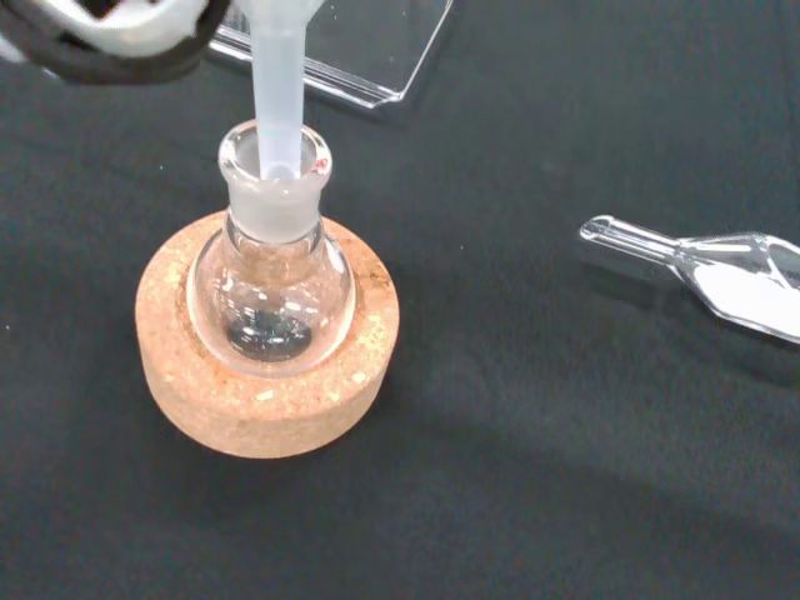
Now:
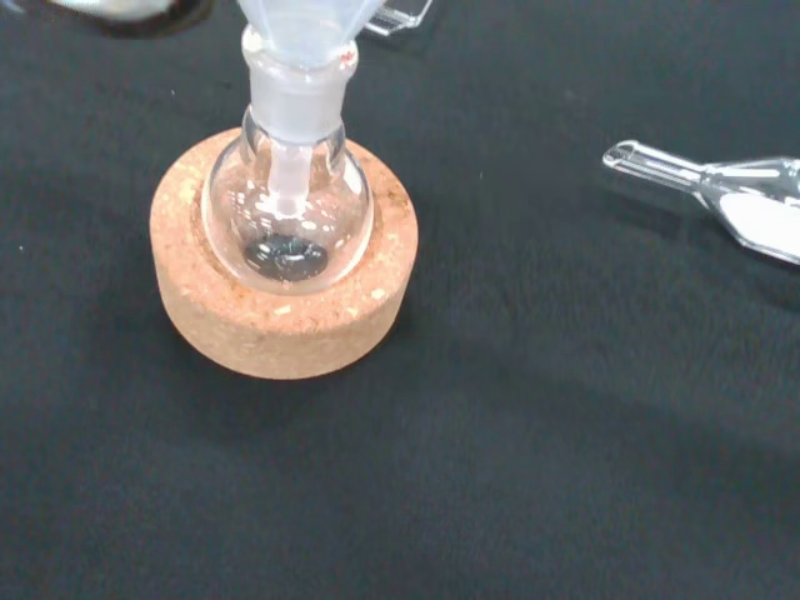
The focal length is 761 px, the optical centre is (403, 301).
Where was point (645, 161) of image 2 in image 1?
[621, 235]
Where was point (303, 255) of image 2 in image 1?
[285, 338]
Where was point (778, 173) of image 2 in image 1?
[749, 248]
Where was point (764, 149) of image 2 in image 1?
[738, 221]
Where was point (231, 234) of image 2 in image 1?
[216, 318]
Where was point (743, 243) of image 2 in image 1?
[717, 313]
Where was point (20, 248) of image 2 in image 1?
[7, 328]
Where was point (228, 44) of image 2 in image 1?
[215, 119]
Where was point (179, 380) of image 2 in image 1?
[162, 461]
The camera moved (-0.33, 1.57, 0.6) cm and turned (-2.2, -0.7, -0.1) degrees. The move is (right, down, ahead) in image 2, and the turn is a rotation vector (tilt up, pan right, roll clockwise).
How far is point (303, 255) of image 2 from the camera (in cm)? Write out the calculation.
In image 1: (285, 338)
Lens distortion: small
Corrected for the turn = (285, 338) rotated by (2.2, 0.7, 0.1) degrees = (295, 309)
Parallax in y = 309 - 255 = 54 px
Pixels from centre = 309 - 301 = 8 px
Depth = (focal length * move down - pixels from centre * move ahead) / parallax = (761 * 1.57 - 8 * 0.6) / 54 = (1194.77 - 4.8) / 54 = 1189.97 / 54 = 22.0 cm
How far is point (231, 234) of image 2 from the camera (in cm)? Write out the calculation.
In image 1: (216, 318)
Lens distortion: small
Corrected for the turn = (216, 318) rotated by (2.2, 0.7, 0.1) degrees = (226, 288)
Parallax in y = 288 - 234 = 54 px
Pixels from centre = 288 - 301 = -13 px
Depth = (focal length * move down - pixels from centre * move ahead) / parallax = (761 * 1.57 - (-13) * 0.6) / 54 = (1194.77 - (-7.8)) / 54 = 1202.57 / 54 = 22.3 cm
